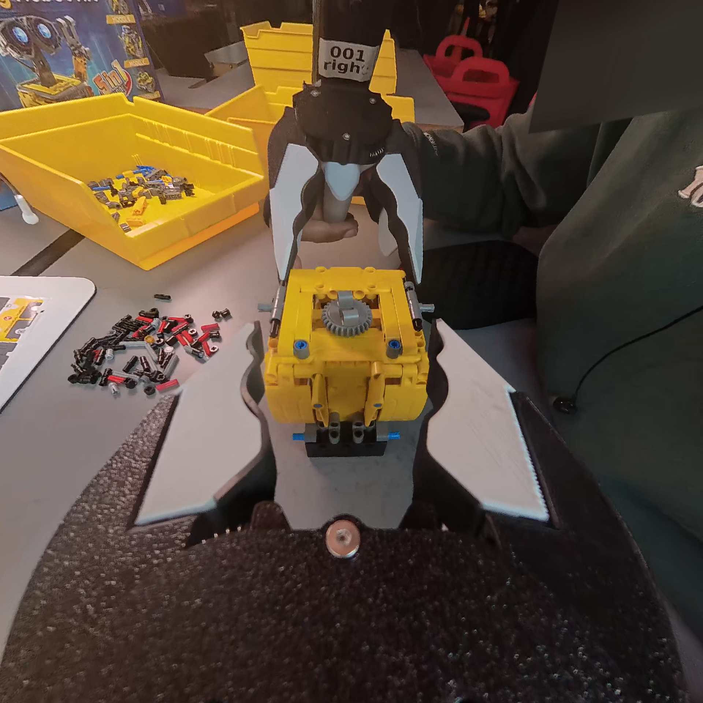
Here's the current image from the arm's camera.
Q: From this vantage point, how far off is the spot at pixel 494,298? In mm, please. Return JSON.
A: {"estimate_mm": 311}
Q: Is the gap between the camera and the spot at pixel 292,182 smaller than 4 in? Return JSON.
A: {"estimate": false}
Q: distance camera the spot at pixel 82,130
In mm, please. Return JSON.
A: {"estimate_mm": 433}
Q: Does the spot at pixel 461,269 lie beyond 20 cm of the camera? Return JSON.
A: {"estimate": true}
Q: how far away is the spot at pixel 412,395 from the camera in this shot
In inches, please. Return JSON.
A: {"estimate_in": 6.3}
